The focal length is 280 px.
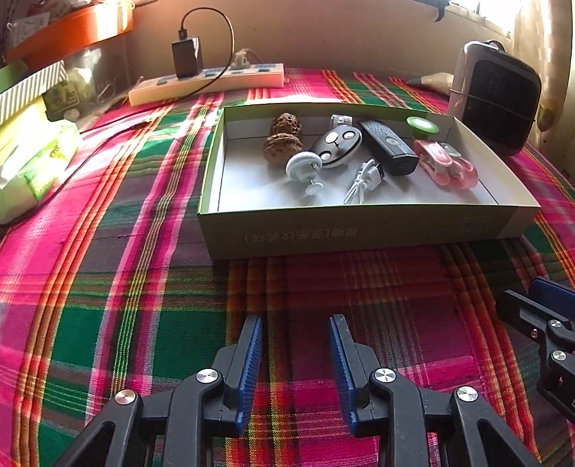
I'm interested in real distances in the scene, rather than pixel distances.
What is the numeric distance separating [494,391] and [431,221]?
102 mm

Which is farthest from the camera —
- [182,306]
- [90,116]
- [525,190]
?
[90,116]

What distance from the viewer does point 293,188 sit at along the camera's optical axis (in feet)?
0.636

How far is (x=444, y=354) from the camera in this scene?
112 millimetres

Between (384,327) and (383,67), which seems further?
(383,67)

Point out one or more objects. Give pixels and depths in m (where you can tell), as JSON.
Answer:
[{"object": "grey heater", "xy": [495, 105], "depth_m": 0.224}, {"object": "tissue pack", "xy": [30, 168]}, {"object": "shallow green-sided cardboard box", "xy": [361, 229], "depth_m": 0.140}, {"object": "oval remote", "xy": [339, 143], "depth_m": 0.201}, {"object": "green disc", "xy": [422, 124], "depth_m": 0.220}, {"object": "black remote", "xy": [388, 146], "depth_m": 0.200}]

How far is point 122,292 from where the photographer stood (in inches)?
5.40

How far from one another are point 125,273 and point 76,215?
99 millimetres

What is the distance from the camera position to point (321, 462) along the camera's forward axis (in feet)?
0.269

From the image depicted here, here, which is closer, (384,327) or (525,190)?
(384,327)

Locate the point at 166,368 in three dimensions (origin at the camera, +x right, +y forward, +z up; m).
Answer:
(-0.058, 0.110, -0.062)

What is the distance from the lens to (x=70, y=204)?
19.6 cm

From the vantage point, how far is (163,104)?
34.9 cm

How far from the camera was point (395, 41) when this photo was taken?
0.461m

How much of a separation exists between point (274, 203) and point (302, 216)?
5.6 cm

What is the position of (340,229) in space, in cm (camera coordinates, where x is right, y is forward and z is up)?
(2.7, 13.8, 0.2)

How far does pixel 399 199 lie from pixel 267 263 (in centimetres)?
10.9

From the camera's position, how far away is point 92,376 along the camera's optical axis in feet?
0.333
